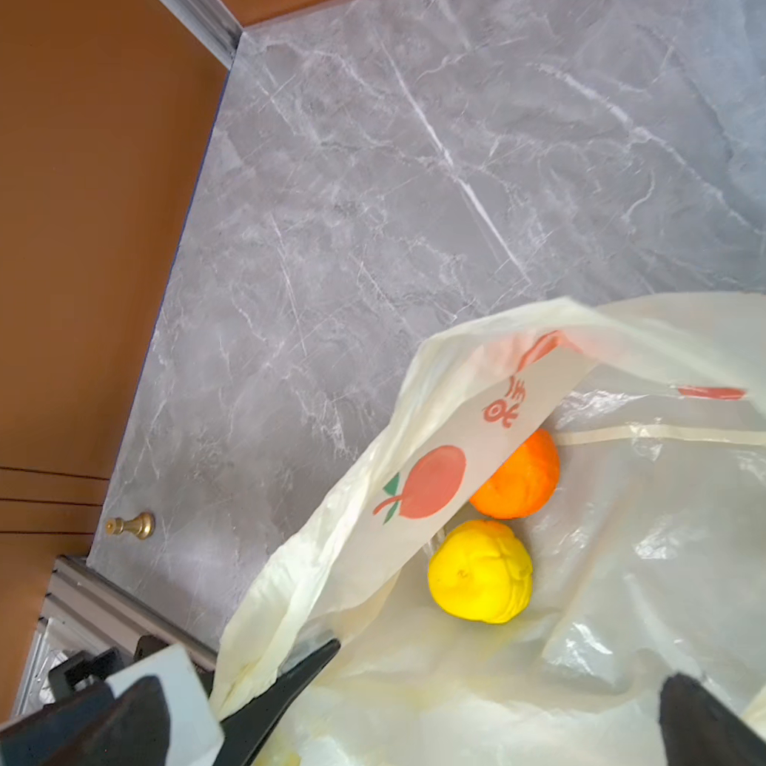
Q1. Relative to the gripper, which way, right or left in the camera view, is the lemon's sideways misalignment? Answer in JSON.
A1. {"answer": "right"}

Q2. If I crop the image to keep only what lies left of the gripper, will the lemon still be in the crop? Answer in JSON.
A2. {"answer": "no"}

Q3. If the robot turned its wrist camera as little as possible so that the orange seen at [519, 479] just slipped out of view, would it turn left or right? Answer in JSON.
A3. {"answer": "left"}

